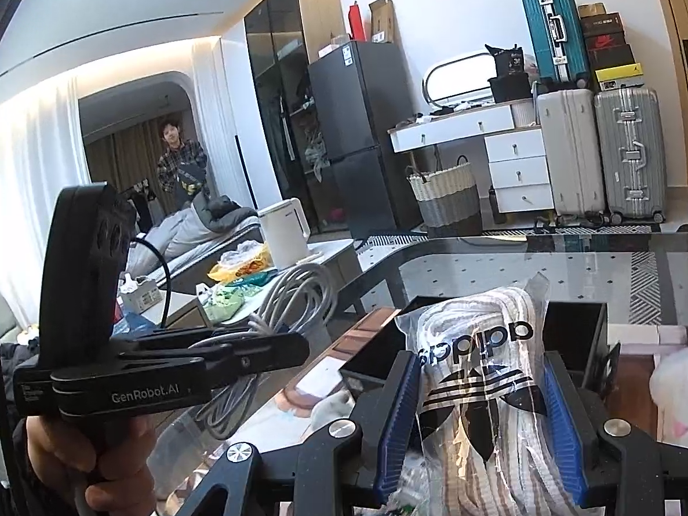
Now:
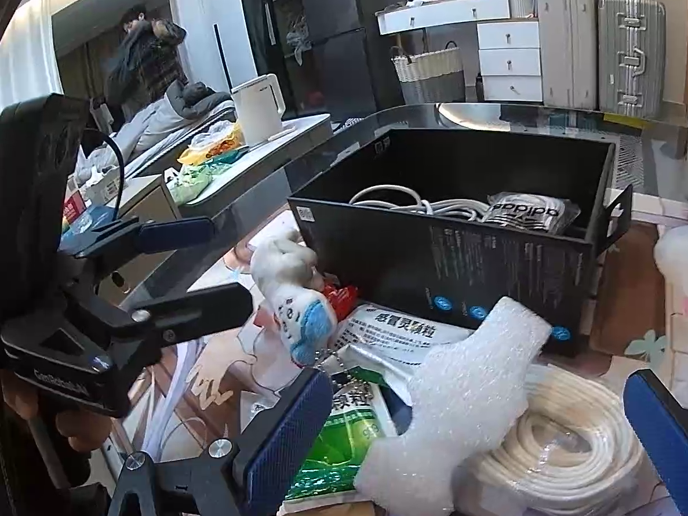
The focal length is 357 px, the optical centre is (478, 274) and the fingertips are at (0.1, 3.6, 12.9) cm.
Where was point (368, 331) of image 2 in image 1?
[414, 475]
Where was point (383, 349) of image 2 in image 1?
[426, 491]
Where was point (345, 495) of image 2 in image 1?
out of view
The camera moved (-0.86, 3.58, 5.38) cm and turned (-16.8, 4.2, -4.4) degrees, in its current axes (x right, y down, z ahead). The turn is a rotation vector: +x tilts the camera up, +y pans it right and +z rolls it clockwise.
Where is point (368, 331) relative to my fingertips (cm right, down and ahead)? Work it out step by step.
In image 1: (414, 475)
Lens distortion: too large to triangulate
Depth by eye ~ 18.5 cm
Right of the camera ~ -6.0 cm
Down from the camera ~ 3.1 cm
From the fingertips = (right, down, depth) - fingertips = (-6.0, 3.1, 18.5) - (0.1, 3.6, 12.9) = (-6.1, -0.5, 5.6) cm
Between the fingers? no
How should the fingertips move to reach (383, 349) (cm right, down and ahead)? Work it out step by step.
In image 1: (426, 491)
Lens distortion: too large to triangulate
Depth by eye ~ 17.6 cm
Right of the camera ~ -4.9 cm
Down from the camera ~ 3.9 cm
From the fingertips = (right, down, depth) - fingertips = (-4.9, 3.9, 17.6) - (0.1, 3.6, 12.9) = (-5.0, 0.3, 4.7) cm
Between the fingers? no
